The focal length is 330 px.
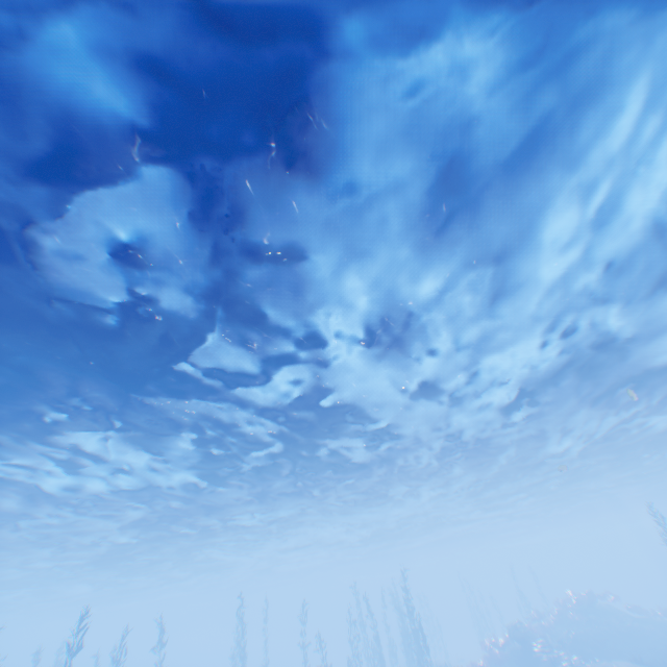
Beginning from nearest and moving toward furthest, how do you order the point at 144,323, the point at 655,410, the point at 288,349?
the point at 144,323
the point at 288,349
the point at 655,410

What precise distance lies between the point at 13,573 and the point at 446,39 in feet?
154

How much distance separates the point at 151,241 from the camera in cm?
777

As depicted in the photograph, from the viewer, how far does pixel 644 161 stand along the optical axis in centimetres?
797

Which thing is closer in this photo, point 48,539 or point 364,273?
point 364,273

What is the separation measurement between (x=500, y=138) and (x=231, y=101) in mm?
5502

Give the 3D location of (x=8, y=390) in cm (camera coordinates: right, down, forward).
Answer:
(-1074, 188, 1103)

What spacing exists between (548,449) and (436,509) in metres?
14.6

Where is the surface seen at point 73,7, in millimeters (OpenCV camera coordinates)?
(-3795, -4753, 4867)

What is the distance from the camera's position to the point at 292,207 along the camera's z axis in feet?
25.0

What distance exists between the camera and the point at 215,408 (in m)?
13.6

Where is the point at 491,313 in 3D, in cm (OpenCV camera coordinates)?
(544, -70, 1149)

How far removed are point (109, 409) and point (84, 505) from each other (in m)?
12.1

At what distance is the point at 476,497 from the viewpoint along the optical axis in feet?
107

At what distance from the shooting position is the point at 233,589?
62.1 m

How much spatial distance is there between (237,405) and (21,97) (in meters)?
10.8

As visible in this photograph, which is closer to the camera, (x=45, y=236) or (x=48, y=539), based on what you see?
(x=45, y=236)

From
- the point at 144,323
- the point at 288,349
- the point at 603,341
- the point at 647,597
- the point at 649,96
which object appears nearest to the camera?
the point at 649,96

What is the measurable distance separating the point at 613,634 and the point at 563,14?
134 feet

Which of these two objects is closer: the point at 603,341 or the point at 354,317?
the point at 354,317

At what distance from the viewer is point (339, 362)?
12.4m

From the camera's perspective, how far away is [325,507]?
27.5m

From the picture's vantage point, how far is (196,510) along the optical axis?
76.7 feet
